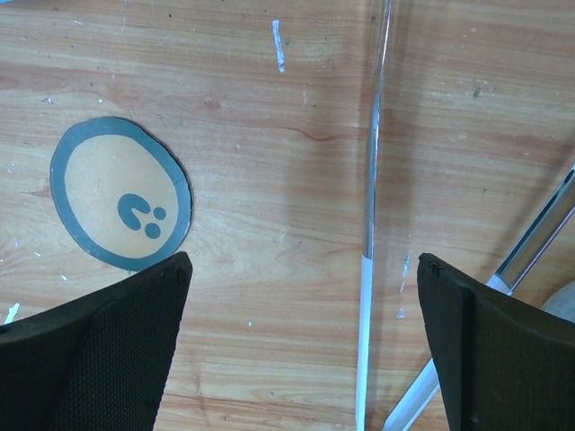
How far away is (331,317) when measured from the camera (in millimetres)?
240

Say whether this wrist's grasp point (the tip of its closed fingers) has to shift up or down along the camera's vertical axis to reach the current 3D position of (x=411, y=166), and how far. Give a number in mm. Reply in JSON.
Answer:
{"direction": "up", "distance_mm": 46}

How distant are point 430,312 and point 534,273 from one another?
131 millimetres

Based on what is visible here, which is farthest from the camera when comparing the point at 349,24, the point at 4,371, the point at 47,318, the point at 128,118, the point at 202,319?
the point at 202,319

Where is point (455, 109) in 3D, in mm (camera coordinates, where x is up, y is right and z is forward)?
(57, 90, 199)

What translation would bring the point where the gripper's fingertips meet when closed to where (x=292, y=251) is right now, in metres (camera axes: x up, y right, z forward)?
(-0.003, -0.003, 0.082)

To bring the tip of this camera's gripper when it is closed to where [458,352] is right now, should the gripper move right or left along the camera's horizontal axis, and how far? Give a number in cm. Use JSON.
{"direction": "right", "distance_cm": 4.0}

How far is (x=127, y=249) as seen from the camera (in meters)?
0.24

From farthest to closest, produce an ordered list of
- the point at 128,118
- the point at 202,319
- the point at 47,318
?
the point at 202,319 → the point at 128,118 → the point at 47,318

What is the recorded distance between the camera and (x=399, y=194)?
21.5cm

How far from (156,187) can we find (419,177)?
150mm

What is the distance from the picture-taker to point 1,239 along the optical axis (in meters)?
0.25

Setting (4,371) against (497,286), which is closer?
(4,371)

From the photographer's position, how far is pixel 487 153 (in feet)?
0.67

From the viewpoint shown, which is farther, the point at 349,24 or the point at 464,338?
the point at 349,24

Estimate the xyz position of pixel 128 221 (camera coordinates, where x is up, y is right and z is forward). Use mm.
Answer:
(-3, -94, 238)

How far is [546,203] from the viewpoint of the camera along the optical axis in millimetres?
205

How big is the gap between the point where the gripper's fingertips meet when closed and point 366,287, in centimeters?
9.3

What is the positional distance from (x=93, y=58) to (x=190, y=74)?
2.10 inches

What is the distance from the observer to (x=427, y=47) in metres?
0.19

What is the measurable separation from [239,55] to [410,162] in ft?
0.36

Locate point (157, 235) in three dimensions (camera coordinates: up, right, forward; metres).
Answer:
(-0.012, -0.077, 0.238)

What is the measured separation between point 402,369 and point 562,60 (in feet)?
0.66

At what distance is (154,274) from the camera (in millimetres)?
121

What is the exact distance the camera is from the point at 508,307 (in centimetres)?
8.8

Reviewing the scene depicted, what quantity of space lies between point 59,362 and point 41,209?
0.20 metres

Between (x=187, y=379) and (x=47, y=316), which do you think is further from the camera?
(x=187, y=379)
